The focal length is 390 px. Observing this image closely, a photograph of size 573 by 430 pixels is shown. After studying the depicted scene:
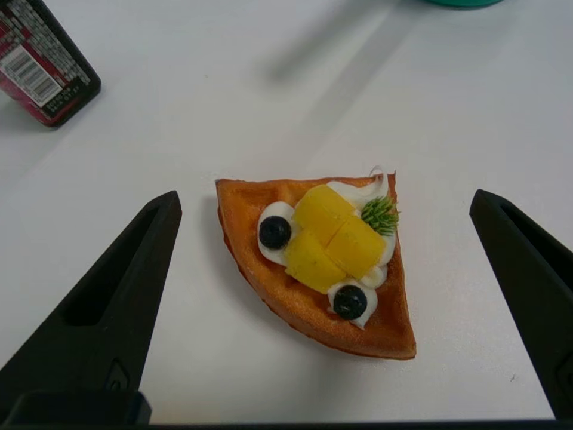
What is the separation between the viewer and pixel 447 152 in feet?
0.69

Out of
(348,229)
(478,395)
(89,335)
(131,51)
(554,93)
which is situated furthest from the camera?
(131,51)

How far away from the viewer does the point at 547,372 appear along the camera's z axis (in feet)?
0.27

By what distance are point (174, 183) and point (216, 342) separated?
0.09m

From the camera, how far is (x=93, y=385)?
0.07 meters

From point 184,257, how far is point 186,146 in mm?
64

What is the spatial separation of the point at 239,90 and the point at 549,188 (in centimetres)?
18.1

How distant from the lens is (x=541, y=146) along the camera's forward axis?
0.21 m

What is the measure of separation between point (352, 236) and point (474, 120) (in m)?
0.13

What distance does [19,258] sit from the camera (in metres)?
0.20

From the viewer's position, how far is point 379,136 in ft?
0.71

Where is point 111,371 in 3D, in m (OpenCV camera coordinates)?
(-0.033, 0.029, 0.073)

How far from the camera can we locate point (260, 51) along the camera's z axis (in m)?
0.24

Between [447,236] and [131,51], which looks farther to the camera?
[131,51]

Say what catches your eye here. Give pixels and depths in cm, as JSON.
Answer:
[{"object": "wedge", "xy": [325, 256], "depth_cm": 14.2}, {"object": "barcode label", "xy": [21, 63], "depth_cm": 18.6}]

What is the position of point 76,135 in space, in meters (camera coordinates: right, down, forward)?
(-0.121, -0.046, 0.227)

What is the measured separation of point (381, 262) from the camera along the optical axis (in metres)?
0.15

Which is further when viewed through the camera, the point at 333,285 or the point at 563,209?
the point at 563,209
